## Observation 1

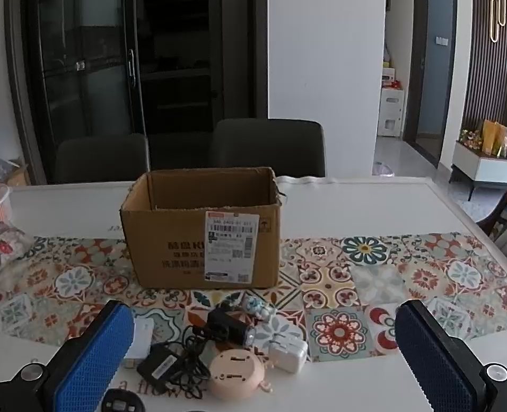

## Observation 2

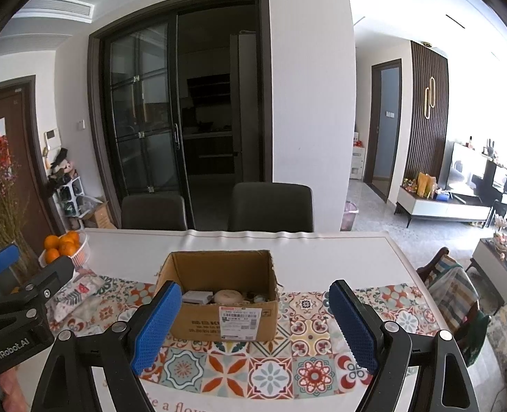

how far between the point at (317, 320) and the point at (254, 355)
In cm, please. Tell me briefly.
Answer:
Close to 17.4 cm.
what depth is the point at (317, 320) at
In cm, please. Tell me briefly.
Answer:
Close to 44.7 cm.
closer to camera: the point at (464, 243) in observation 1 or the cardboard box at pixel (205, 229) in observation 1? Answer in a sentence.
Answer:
Pretty sure it's the cardboard box at pixel (205, 229) in observation 1.
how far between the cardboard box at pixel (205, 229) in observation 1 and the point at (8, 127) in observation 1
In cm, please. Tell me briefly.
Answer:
Straight line: 202.0 cm.
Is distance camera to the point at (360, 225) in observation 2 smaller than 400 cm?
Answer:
yes
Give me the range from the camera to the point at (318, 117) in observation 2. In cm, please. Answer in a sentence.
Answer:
It's about 137.0 cm away.
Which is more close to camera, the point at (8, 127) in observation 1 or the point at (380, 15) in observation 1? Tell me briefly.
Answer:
The point at (380, 15) in observation 1, it seems.
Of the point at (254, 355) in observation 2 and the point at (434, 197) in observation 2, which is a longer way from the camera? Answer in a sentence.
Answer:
It's the point at (434, 197) in observation 2.
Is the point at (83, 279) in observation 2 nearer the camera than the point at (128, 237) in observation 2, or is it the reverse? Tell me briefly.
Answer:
The point at (83, 279) in observation 2, I think.
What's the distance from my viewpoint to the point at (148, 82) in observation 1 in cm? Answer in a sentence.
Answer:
I'd estimate 185.6 cm.
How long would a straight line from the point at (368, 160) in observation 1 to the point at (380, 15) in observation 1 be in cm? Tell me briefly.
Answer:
Best guess: 82.2 cm.
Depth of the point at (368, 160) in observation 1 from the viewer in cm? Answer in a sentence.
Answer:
Its depth is about 177.9 cm.
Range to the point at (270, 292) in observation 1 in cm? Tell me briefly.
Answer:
52.0 cm from the camera.
